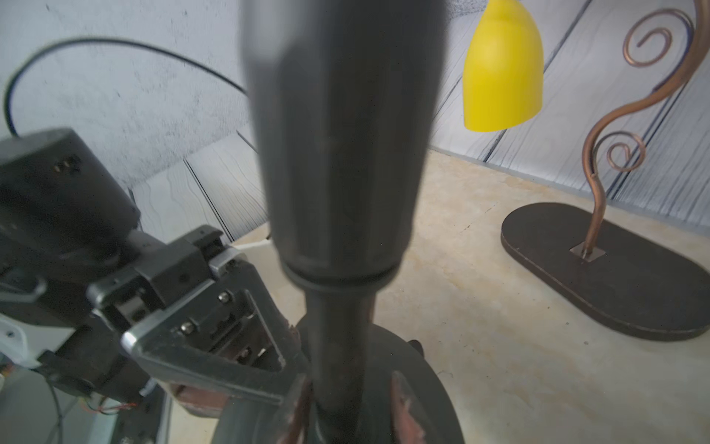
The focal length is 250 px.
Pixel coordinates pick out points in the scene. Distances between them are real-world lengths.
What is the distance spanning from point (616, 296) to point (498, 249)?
135 millimetres

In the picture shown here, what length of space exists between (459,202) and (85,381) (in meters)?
0.64

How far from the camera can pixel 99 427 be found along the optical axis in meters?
0.38

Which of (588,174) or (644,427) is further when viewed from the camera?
(588,174)

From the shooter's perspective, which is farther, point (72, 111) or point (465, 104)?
point (72, 111)

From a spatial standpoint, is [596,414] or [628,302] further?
[628,302]

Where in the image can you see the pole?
(338, 326)

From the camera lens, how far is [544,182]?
458 millimetres

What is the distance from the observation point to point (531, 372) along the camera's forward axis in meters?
0.26

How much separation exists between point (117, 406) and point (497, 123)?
645mm

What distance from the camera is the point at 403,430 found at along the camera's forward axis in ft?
0.23

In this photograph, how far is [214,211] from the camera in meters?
0.63

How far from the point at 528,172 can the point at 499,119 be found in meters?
0.28

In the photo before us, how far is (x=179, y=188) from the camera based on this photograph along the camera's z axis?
1.877 ft

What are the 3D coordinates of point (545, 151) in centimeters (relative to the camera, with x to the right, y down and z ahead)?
(35.4, -14.4, 45.2)

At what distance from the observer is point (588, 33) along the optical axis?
1.108 ft

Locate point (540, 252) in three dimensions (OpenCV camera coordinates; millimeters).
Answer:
(254, 20, 333)

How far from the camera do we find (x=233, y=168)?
60.8 cm
